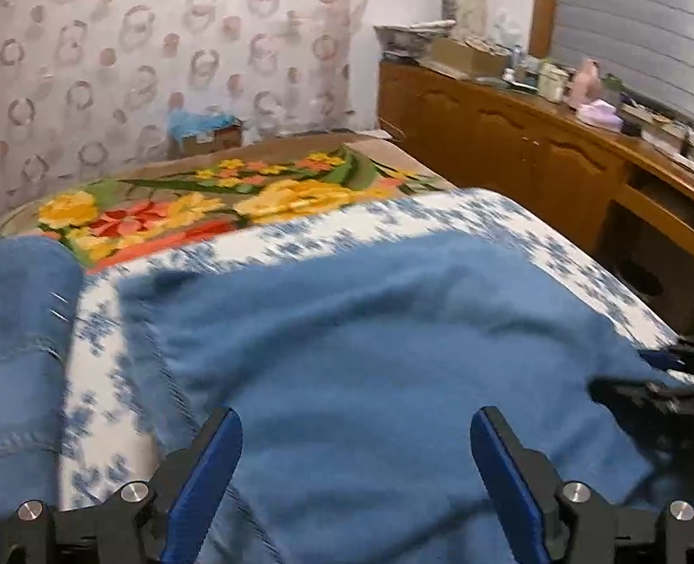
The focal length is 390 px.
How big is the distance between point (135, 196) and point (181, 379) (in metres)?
1.07

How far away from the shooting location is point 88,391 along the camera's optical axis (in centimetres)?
21.8

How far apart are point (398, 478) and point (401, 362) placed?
0.221 feet

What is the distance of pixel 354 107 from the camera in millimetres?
2097

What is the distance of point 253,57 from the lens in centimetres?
170.5

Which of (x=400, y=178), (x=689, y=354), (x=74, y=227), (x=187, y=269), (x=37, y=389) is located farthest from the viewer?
(x=400, y=178)

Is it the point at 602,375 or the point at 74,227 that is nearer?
the point at 602,375

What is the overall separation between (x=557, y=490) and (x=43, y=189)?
2.20m

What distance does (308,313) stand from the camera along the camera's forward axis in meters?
0.22

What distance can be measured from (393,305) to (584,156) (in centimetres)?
126.3

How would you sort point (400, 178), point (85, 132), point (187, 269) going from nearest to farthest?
point (187, 269)
point (400, 178)
point (85, 132)

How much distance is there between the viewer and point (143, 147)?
1.69m

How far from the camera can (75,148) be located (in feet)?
4.94

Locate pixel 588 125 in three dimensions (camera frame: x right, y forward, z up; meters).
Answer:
(0.847, 1.136, 0.578)

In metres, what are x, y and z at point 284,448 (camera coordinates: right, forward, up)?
(-0.029, 0.166, -0.075)

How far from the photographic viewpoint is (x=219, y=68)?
1.67 m

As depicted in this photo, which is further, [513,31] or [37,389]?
[513,31]

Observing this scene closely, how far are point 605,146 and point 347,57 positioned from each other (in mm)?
1415

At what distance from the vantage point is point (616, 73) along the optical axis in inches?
48.80

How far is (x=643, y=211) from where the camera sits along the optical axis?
0.97 metres

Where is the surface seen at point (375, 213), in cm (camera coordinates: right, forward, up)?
(3.0, 41.4, 7.3)

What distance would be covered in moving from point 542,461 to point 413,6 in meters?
2.44
